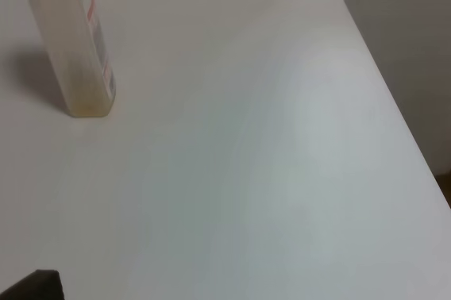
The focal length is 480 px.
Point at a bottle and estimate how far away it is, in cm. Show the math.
Pixel: (76, 55)
Edge pixels: (51, 63), (105, 44)
Span in the image = sqrt((105 - 51)^2 + (63 - 44)^2) = 57 px
Actual span: about 5.3 cm
Distance from the camera = focal length * actual span / span in the image = 480 * 5.3 / 57 = 44.6 cm
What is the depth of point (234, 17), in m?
0.61
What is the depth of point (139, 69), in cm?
53.0
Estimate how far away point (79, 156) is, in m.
0.44
